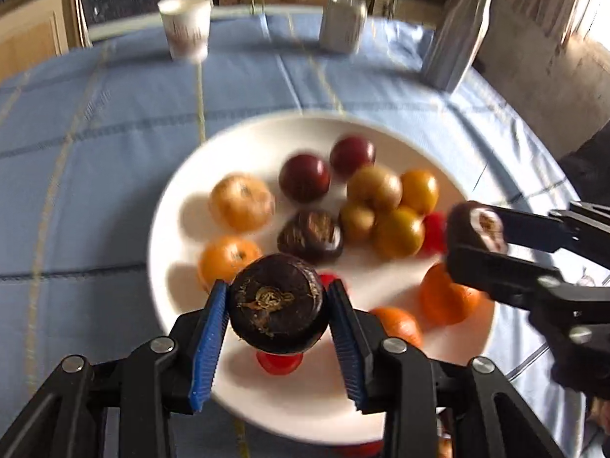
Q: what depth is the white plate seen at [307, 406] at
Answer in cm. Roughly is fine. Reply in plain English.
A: Seen from the camera, the white plate seen at [307, 406] lies at a depth of 15 centimetres.
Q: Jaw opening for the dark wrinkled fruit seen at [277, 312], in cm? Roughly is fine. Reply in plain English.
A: The dark wrinkled fruit seen at [277, 312] has a width of 4 centimetres.
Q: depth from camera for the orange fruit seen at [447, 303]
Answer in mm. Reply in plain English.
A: In camera coordinates, the orange fruit seen at [447, 303] has a depth of 171 millimetres.
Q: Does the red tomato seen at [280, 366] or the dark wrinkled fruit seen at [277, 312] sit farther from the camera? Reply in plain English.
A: Ranking the red tomato seen at [280, 366] and the dark wrinkled fruit seen at [277, 312] by depth, the farther comes out as the red tomato.
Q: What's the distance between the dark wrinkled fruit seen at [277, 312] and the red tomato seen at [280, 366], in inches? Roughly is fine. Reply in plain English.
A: The distance separating the dark wrinkled fruit seen at [277, 312] and the red tomato seen at [280, 366] is roughly 3 inches.
